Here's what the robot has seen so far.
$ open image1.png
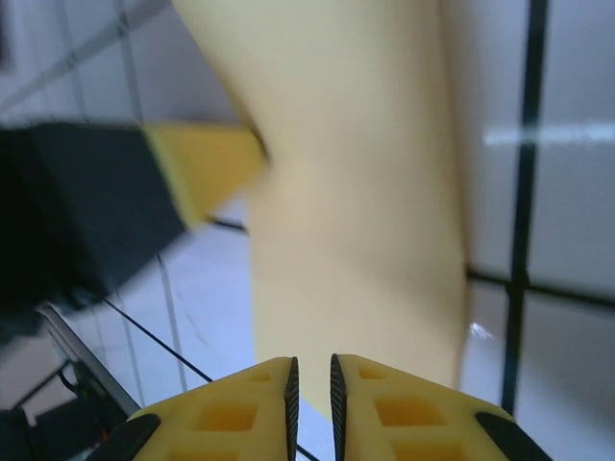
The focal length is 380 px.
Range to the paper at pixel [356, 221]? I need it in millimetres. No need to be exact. approximately 119mm
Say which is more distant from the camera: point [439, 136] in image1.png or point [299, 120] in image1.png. point [299, 120] in image1.png
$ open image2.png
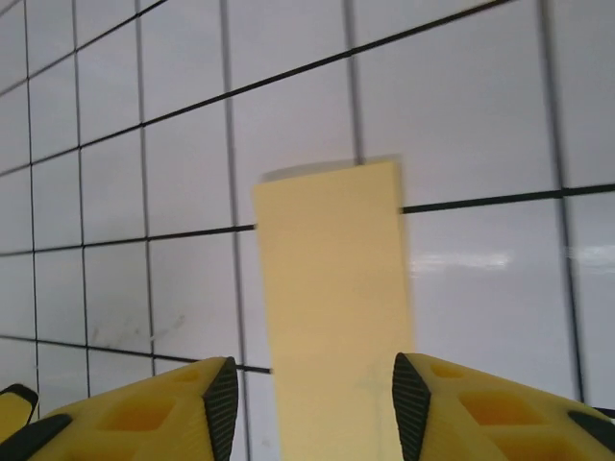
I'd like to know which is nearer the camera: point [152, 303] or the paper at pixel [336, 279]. the paper at pixel [336, 279]
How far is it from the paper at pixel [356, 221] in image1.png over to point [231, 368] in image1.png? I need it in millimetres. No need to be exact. approximately 126mm
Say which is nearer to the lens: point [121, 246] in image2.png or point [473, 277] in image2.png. point [473, 277] in image2.png
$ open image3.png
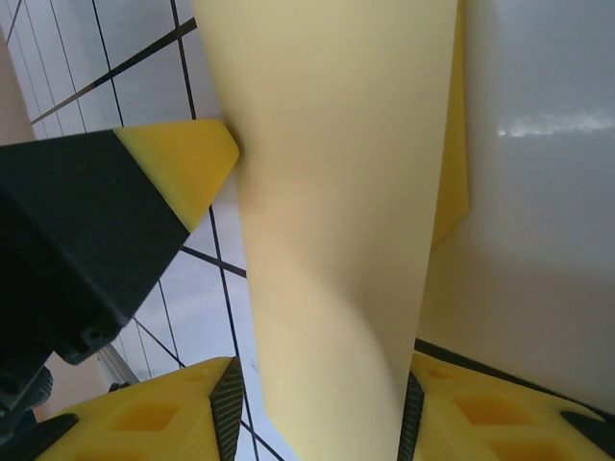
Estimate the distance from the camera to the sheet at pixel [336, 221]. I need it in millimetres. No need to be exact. approximately 109mm
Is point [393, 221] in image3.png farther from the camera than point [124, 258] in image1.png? no
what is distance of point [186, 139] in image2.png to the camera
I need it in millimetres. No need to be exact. approximately 302mm
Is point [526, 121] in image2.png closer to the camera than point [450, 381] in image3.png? no
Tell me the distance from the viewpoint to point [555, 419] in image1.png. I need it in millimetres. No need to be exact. approximately 89mm
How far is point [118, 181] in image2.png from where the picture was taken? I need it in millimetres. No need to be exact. approximately 347mm
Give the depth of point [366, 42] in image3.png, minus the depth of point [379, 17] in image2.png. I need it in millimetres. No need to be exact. -135mm
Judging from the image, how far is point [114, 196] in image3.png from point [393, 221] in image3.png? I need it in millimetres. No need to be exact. approximately 74mm
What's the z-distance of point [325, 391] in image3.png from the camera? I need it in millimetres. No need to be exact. approximately 138mm
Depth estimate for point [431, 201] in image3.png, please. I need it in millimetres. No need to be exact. approximately 84mm
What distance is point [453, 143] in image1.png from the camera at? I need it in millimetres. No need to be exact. approximately 91mm
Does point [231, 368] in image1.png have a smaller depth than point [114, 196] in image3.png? no
